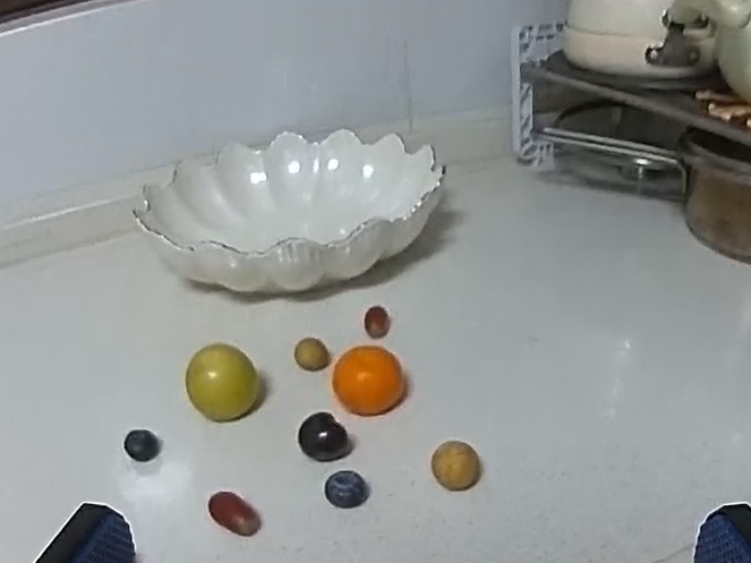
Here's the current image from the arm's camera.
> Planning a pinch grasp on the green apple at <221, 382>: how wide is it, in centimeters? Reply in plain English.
The width of the green apple at <221, 382> is 4.7 centimeters.
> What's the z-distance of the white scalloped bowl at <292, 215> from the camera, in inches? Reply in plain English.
In camera coordinates, the white scalloped bowl at <292, 215> has a depth of 28.0 inches.
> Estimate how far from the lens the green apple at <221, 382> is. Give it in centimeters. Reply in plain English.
The green apple at <221, 382> has a depth from the camera of 42.7 centimeters.
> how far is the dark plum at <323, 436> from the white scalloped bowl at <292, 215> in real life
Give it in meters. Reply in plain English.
Measured in 3D, the distance from the white scalloped bowl at <292, 215> to the dark plum at <323, 436> is 0.363 meters.
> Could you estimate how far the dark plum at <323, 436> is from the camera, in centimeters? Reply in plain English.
The dark plum at <323, 436> lies at roughly 39.8 centimeters from the camera.
